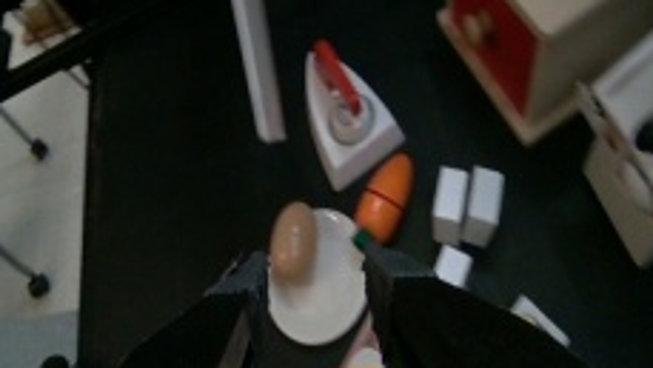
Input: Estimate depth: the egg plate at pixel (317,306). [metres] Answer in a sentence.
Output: The z-distance from the camera to the egg plate at pixel (317,306) is 0.407 metres.
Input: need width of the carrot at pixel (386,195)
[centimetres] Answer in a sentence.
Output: The carrot at pixel (386,195) has a width of 3.3 centimetres.
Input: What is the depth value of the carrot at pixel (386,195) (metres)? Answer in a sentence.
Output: In this image, the depth of the carrot at pixel (386,195) is roughly 0.393 metres.
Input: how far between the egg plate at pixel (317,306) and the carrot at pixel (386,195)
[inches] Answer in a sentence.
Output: Measured point to point, the egg plate at pixel (317,306) and the carrot at pixel (386,195) are 3.8 inches apart.
